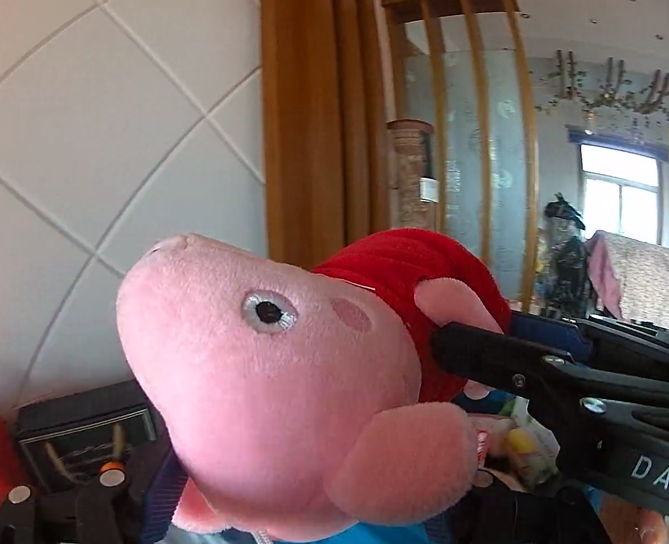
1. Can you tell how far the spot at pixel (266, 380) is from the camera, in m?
0.077 meters
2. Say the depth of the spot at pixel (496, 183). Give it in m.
1.343 meters
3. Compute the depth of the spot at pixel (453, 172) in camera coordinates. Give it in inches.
57.1 inches
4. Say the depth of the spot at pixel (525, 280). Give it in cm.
127.9 centimeters
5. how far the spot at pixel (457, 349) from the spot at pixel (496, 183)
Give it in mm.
1470 millimeters
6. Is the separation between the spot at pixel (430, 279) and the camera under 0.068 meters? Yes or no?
No
